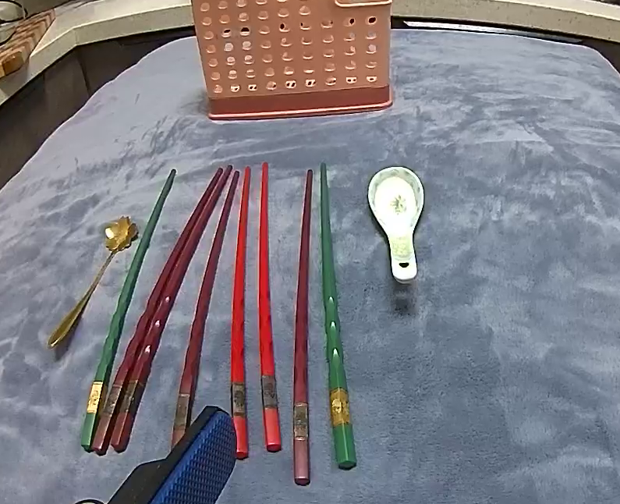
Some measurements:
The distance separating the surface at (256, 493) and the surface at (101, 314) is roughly 159 millimetres.
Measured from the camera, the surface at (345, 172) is 365 millimetres away.
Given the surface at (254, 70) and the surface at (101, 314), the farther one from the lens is the surface at (254, 70).
